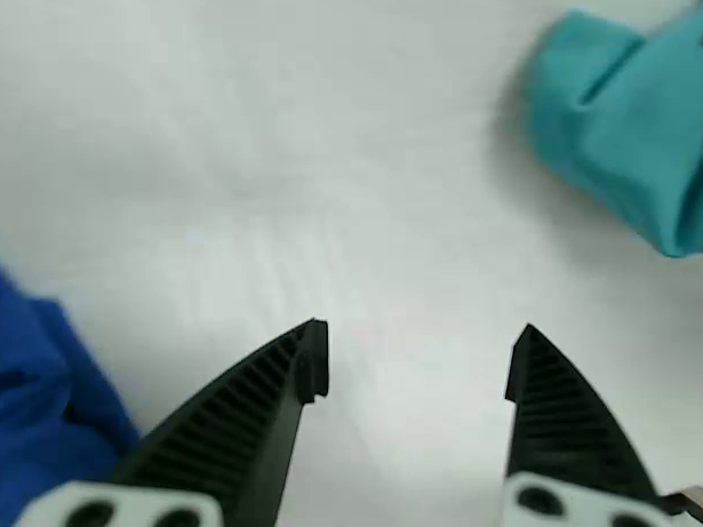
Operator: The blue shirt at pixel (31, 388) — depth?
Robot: 0.19 m.
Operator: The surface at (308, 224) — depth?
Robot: 0.19 m.
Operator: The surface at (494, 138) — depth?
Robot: 0.18 m.
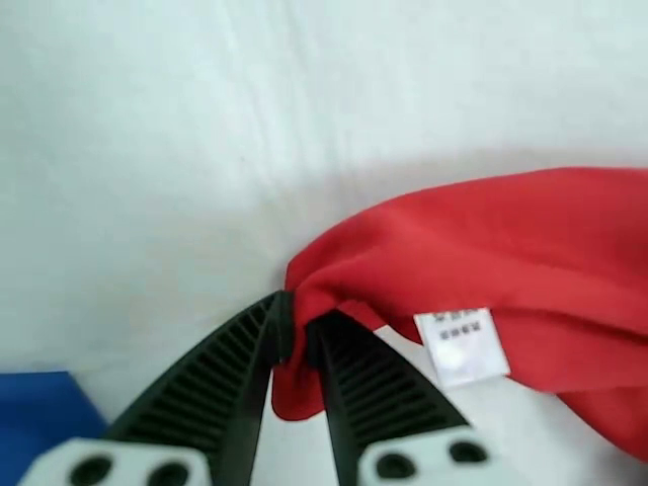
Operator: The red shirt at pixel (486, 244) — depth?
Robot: 0.13 m.
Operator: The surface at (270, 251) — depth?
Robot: 0.14 m.
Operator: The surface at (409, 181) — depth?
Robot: 0.13 m.
